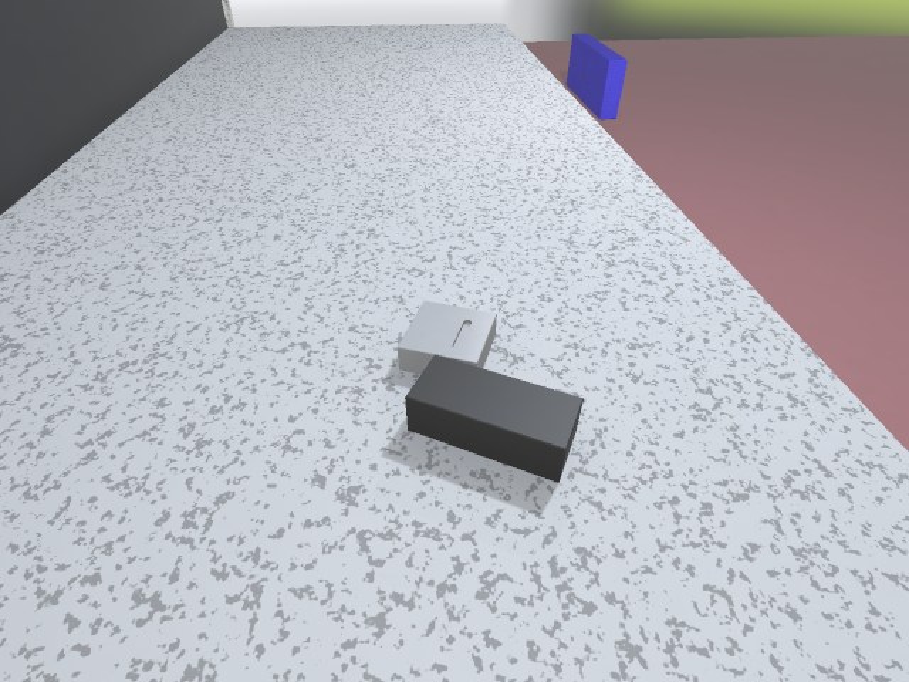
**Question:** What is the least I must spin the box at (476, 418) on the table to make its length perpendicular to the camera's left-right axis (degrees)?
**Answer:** 67°

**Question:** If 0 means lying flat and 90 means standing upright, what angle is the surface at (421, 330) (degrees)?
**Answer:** 0°

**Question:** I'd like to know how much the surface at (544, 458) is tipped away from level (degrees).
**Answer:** 90°

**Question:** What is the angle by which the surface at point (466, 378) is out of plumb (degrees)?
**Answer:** 90°

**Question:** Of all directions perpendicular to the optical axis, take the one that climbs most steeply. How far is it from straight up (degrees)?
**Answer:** 40°

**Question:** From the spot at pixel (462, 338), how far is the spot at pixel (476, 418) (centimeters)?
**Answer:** 9.6 centimetres

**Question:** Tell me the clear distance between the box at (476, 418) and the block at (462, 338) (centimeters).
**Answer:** 1.0 centimetres

